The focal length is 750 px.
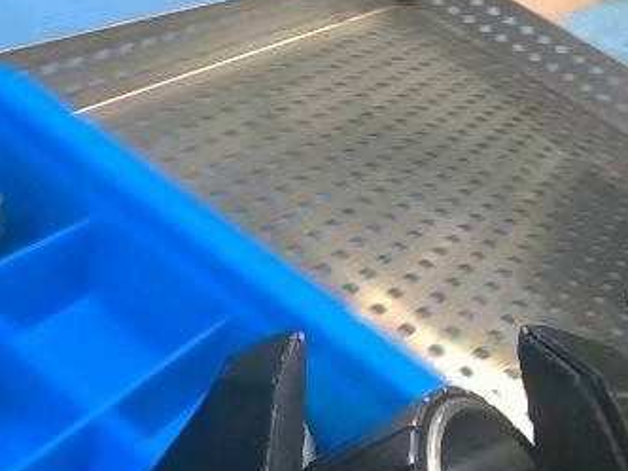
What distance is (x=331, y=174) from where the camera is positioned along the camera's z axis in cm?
37.7

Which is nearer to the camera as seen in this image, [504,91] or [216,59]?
[216,59]

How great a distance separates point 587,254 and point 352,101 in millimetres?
161

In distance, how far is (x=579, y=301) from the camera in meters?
0.349

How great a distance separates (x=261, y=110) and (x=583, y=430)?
352mm

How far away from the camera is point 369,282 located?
0.319m

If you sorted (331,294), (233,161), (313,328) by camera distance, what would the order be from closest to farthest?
1. (313,328)
2. (331,294)
3. (233,161)

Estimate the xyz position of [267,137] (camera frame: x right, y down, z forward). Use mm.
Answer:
(-24, -50, 389)

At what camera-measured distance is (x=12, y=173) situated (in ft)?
0.825

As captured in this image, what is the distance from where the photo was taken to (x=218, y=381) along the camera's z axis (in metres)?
0.078

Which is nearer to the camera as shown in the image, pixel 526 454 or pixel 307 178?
pixel 526 454

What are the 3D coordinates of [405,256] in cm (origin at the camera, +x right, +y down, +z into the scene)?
(4.2, 1.0, 34.0)

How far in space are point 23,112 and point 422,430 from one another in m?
0.208

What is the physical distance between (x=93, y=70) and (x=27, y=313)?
16.3 centimetres

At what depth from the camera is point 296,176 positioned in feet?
1.205

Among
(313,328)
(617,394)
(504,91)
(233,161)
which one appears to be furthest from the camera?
(504,91)

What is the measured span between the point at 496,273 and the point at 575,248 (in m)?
0.063

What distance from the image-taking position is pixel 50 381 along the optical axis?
7.59 inches

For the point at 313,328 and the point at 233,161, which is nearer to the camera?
the point at 313,328

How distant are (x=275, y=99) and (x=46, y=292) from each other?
21.8 centimetres

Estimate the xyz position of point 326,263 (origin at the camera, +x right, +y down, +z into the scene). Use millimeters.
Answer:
(5, 13, 320)

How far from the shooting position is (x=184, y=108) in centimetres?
38.8

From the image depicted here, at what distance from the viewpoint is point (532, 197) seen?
415mm
